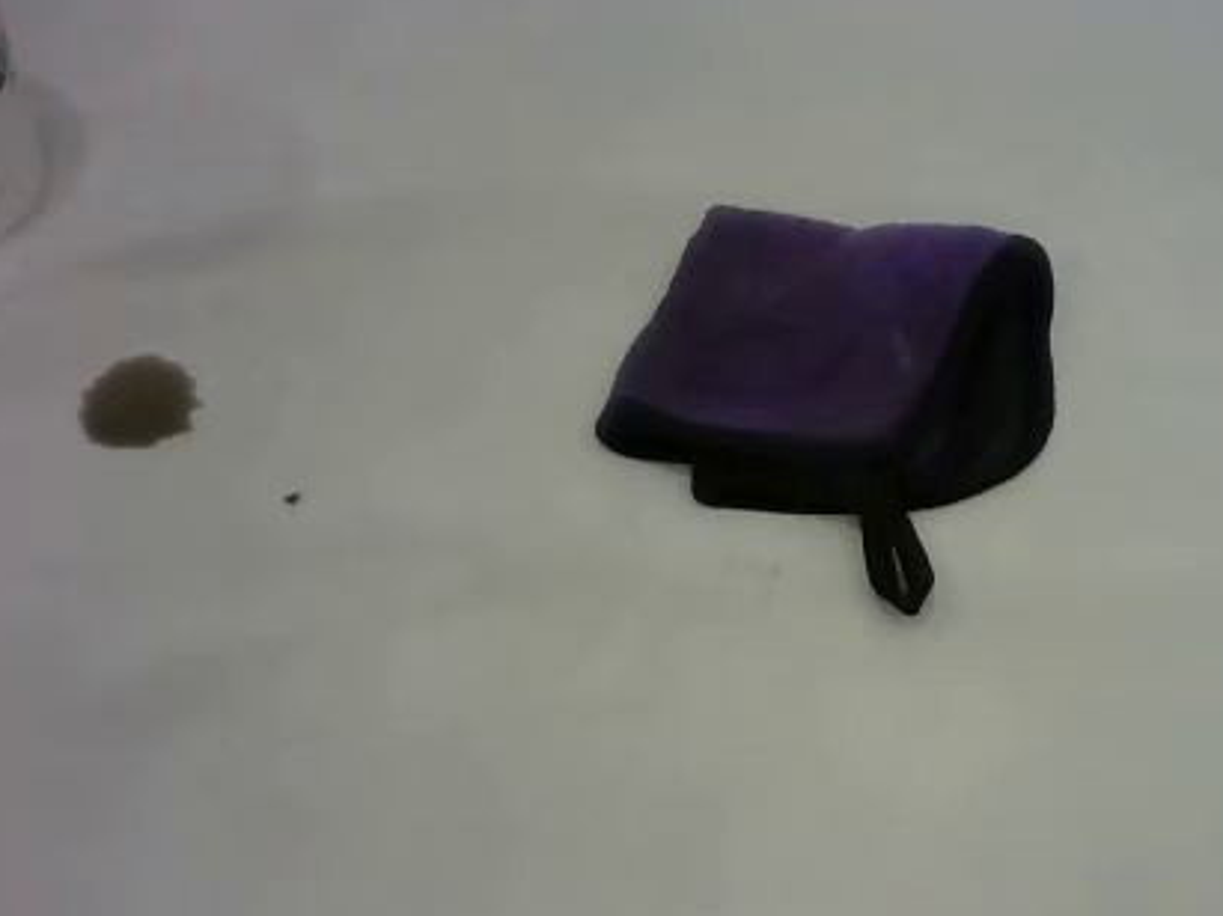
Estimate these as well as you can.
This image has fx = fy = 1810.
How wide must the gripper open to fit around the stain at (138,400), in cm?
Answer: Approximately 3.7 cm
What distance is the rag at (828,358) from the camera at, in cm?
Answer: Approximately 58.1 cm
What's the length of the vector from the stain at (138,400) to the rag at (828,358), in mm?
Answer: Approximately 221 mm
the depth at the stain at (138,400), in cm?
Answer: Approximately 58.4 cm
